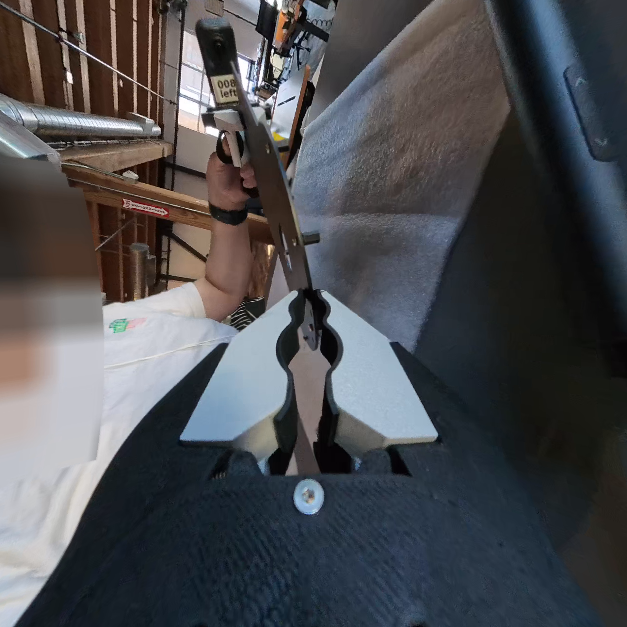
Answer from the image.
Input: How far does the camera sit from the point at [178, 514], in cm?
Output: Around 4.8 cm
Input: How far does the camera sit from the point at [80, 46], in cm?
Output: Around 343.4 cm
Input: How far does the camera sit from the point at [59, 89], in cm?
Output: Around 329.4 cm
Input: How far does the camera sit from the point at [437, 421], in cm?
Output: Around 6.8 cm
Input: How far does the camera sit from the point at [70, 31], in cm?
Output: Around 327.5 cm
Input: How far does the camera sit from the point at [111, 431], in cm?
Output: Around 27.4 cm
